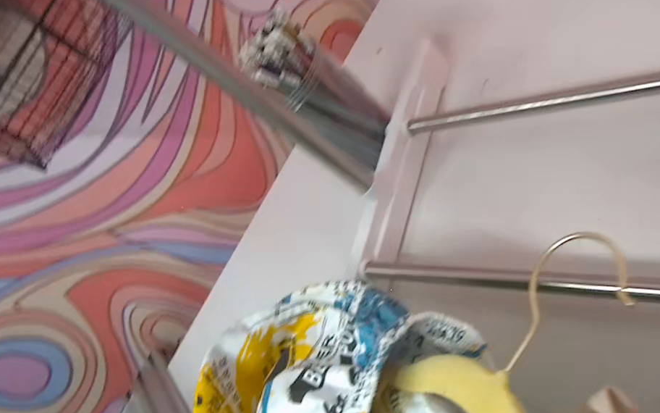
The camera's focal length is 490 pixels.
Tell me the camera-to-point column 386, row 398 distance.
280 mm
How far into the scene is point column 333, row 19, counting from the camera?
829 mm
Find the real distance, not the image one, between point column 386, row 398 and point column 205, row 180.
574 mm
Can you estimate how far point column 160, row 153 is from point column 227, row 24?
196 mm
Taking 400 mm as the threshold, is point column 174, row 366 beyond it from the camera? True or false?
True
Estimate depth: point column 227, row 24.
758 mm
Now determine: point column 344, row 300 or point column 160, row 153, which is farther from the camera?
Point column 160, row 153
